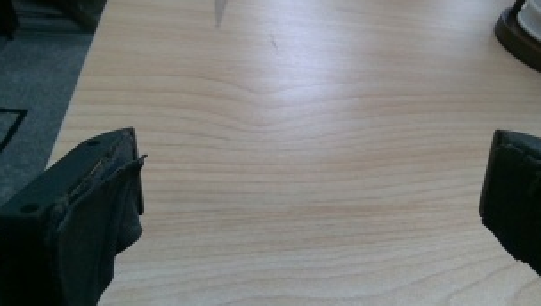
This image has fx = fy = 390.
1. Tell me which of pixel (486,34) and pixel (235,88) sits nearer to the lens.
pixel (235,88)
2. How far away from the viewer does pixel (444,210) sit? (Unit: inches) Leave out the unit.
6.6
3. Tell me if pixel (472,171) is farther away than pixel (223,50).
no
